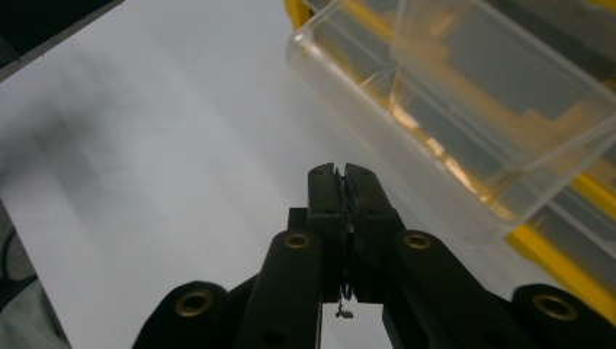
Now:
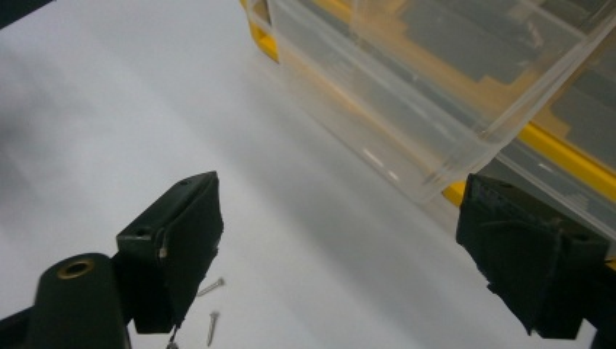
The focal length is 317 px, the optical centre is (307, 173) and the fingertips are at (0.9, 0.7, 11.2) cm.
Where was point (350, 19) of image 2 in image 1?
[391, 42]
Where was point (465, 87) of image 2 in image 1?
[506, 121]
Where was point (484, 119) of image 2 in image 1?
[525, 155]
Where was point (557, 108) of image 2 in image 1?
[610, 154]
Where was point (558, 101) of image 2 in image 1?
[612, 148]
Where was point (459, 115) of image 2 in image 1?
[499, 146]
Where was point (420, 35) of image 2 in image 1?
[460, 62]
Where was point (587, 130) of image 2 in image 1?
out of view
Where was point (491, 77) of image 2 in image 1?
[535, 111]
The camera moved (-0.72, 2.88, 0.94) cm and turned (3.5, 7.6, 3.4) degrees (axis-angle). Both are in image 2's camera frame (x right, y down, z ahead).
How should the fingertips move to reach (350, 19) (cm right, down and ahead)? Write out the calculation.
Same point in image 1: (391, 42)
Lens distortion: small
With the camera's turn undone = (391, 42) rotated by (-3.5, -7.6, -3.4) degrees = (339, 64)
Shift in y = 64 - 19 = 45 px
Pixels from centre = 64 - 173 = -109 px
Depth = (focal length × move down - pixels from centre × move ahead) / shift = (317 × 2.88 - (-109) × 0.94) / 45 = (912.96 - (-102.46)) / 45 = 1015.42 / 45 = 22.6 cm
Right of the camera = (x - centre x) × depth / focal length = (350 - 307) × 22.6 / 317 = 3.1 cm
Down from the camera = (y - centre y) × depth / focal length = (19 - 173) × 22.6 / 317 = -11.0 cm
Offset = (right, down, depth) - fingertips = (3.1, -11.0, 22.6) - (0.9, 0.7, 11.2) = (2.2, -11.7, 11.4) cm
Between the fingers? no
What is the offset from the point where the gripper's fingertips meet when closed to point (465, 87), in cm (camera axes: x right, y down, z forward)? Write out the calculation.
Same point in image 1: (506, 121)
Lens distortion: small
With the camera's turn undone = (506, 121) rotated by (-3.5, -7.6, -3.4) degrees = (448, 134)
Shift in y = 134 - 87 = 47 px
Pixels from centre = 134 - 173 = -39 px
Depth = (focal length × move down - pixels from centre × move ahead) / shift = (317 × 2.88 - (-39) × 0.94) / 47 = (912.96 - (-36.66)) / 47 = 949.62 / 47 = 20.2 cm
Right of the camera = (x - centre x) × depth / focal length = (465 - 307) × 20.2 / 317 = 10.1 cm
Down from the camera = (y - centre y) × depth / focal length = (87 - 173) × 20.2 / 317 = -5.5 cm
Offset = (right, down, depth) - fingertips = (10.1, -5.5, 20.2) - (0.9, 0.7, 11.2) = (9.2, -6.2, 9.0) cm
Between the fingers? no
